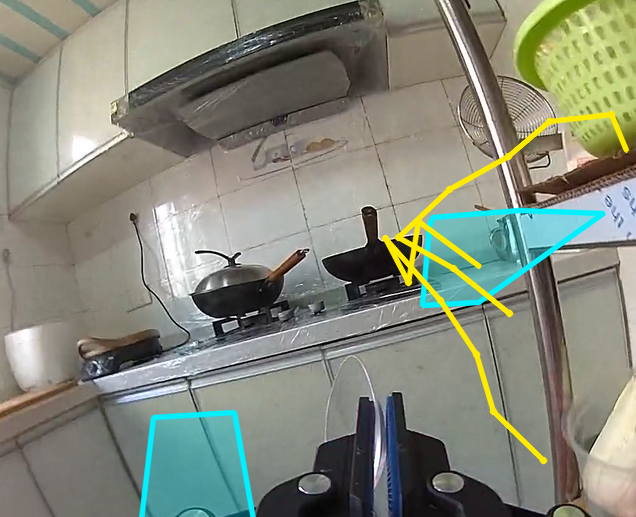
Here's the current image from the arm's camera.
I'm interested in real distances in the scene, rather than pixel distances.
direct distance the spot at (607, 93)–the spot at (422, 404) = 85.4 cm
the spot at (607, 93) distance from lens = 15.4 cm
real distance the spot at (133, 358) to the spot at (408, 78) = 140.8 cm
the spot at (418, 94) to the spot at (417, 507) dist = 160.1 cm
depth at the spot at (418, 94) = 145.0 cm
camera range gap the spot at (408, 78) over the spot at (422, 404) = 51.4 cm
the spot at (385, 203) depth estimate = 146.8 cm
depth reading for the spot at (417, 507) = 6.7 cm
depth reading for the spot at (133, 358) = 116.4 cm
